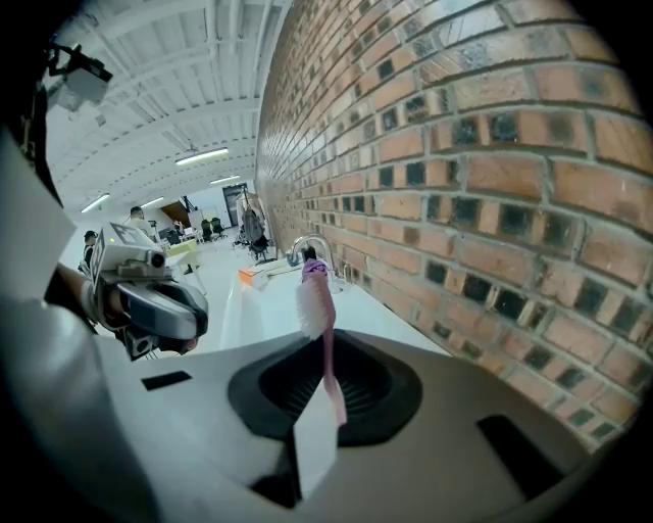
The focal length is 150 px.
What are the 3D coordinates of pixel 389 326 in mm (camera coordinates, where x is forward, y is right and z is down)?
(405, 174, 198)

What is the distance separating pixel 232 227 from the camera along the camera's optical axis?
5.504m

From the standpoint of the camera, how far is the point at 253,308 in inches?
23.02

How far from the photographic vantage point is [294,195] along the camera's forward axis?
3.315 feet

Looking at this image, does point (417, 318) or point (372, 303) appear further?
point (372, 303)

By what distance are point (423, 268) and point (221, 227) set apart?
6.794m

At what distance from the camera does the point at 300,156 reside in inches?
28.24

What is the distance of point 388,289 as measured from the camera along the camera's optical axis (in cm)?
41.4

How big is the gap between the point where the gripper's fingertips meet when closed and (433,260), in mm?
269

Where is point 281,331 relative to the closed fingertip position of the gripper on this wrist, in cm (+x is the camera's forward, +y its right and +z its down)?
(36.0, -15.0, 19.0)

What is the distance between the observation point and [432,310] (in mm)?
292

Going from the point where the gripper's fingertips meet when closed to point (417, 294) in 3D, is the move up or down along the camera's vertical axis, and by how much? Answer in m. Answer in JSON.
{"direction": "down", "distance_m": 0.033}

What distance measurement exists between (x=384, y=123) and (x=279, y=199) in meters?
1.540

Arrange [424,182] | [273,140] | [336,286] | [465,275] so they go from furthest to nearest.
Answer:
[273,140]
[336,286]
[424,182]
[465,275]

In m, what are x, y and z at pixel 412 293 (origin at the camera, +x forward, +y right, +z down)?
(0.336, 0.200, 0.086)

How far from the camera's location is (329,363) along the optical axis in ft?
0.286

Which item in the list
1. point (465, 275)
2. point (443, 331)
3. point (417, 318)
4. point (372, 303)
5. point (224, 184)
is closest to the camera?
point (465, 275)

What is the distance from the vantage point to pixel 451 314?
24.9 centimetres

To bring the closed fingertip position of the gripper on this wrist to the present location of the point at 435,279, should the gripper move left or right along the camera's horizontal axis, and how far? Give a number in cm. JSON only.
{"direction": "right", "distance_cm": 22.0}

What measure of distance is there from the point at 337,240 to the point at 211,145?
4.490 meters

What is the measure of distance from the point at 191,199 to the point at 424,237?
24.512ft

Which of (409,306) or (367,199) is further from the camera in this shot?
(367,199)

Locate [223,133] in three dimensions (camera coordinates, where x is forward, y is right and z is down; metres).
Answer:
(2.457, -2.314, -2.746)

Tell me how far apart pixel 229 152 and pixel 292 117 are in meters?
4.397

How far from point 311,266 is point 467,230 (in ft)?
2.107

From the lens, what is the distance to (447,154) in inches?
7.10

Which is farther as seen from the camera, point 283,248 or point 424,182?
point 283,248
